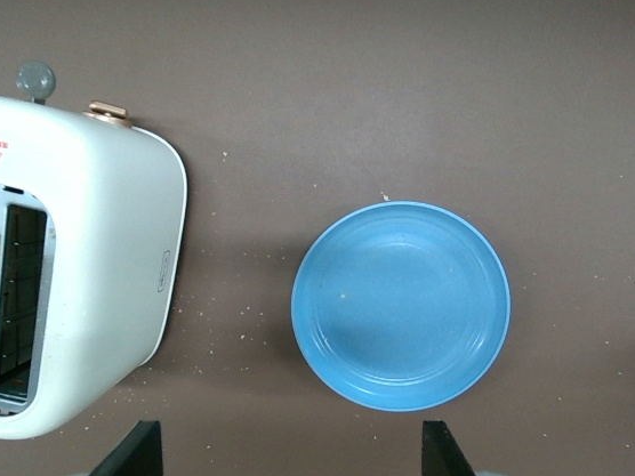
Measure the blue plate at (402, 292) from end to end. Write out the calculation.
Physical size: about 19.9 cm
Opposite edges: (291, 306), (509, 306)
Size in the image = 509 - 291 = 218 px
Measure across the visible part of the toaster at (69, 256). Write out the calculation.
Physical size: about 20.5 cm
Opposite edges: (69, 112), (69, 419)
Size in the image = 419 - 112 = 307 px
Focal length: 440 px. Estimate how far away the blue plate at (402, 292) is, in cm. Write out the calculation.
Depth = focal length * physical size / size in the image = 440 * 19.9 / 218 = 40.2 cm
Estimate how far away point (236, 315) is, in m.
0.44
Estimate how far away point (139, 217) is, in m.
0.33
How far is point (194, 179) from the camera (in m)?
0.42
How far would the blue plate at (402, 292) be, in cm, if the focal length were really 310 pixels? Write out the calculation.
Depth = focal length * physical size / size in the image = 310 * 19.9 / 218 = 28.3 cm
